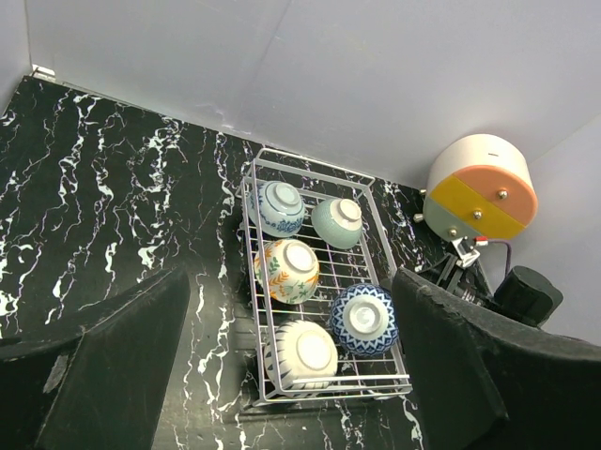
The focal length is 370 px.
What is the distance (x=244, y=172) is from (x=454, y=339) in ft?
2.39

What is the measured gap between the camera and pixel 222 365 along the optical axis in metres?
0.54

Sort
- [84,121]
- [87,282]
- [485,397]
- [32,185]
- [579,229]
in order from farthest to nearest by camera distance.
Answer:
[579,229], [84,121], [32,185], [87,282], [485,397]

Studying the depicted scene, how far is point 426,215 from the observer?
0.93m

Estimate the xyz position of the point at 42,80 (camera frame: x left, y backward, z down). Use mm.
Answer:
(473, -685, -279)

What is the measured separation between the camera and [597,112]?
0.87 m

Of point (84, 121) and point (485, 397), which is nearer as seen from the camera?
point (485, 397)

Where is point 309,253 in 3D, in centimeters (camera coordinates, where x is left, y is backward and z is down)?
(-2.6, -61.1, 4.3)

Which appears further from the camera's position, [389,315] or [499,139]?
[499,139]

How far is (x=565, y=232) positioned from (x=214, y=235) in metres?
0.82

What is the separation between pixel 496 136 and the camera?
0.93 metres

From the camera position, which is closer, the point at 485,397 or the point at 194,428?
the point at 485,397

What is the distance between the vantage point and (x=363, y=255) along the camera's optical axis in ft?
2.48

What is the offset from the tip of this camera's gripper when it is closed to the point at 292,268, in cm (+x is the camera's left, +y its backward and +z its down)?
(0.0, -42.8, 4.5)

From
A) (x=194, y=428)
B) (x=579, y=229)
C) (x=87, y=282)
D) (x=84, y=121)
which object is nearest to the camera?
(x=194, y=428)

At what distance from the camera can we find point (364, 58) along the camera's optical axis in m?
0.75

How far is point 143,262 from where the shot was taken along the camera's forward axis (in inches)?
22.66

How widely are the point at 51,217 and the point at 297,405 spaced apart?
46.8 centimetres

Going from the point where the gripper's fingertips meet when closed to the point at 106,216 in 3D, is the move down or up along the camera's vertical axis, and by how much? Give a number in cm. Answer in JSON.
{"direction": "up", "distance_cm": 3.8}

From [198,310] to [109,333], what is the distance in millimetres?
509

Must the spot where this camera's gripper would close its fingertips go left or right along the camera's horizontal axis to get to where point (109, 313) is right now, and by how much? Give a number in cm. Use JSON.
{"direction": "left", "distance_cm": 4.5}

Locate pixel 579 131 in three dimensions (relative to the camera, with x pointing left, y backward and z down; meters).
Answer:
(-0.712, -0.903, -0.239)

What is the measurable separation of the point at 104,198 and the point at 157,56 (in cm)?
30.2

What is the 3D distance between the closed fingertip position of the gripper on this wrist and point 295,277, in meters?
0.43

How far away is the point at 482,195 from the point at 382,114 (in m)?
0.29

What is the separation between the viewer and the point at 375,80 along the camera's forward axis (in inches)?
30.95

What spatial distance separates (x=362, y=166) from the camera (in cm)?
98.1
